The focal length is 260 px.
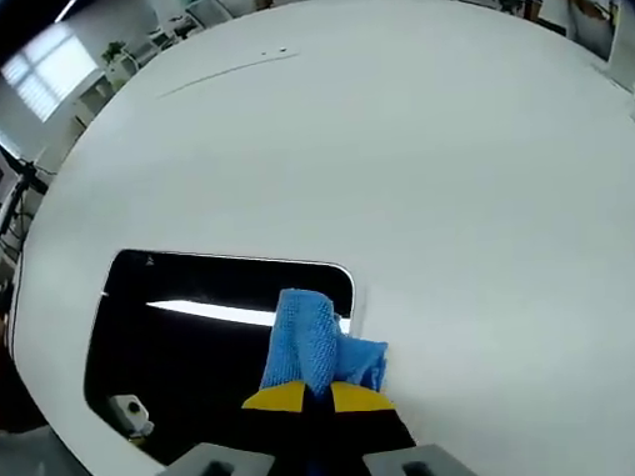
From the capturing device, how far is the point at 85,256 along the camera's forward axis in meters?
0.20

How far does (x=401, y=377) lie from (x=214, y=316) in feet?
0.37

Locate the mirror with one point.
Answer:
(190, 349)

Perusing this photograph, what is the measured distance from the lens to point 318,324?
10.5cm

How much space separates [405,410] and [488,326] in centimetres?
6.2

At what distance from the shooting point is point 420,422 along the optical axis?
0.10 meters

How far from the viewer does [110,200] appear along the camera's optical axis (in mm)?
231

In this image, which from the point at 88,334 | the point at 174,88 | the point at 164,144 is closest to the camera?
the point at 88,334

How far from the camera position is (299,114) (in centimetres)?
21.9

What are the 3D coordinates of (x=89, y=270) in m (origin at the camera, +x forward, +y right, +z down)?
(0.191, -0.230, 0.026)

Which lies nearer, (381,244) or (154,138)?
(381,244)

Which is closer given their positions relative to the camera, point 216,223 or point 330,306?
point 330,306

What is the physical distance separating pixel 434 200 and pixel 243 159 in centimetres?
14.8

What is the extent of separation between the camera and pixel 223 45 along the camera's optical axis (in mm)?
430

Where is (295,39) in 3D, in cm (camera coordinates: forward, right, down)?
(34.7, -3.0, -33.5)

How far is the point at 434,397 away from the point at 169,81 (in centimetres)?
58.5

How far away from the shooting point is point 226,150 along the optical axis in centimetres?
21.4

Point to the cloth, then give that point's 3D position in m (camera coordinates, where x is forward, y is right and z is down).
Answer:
(309,336), at (0.103, -0.003, 0.041)

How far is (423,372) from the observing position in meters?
0.11
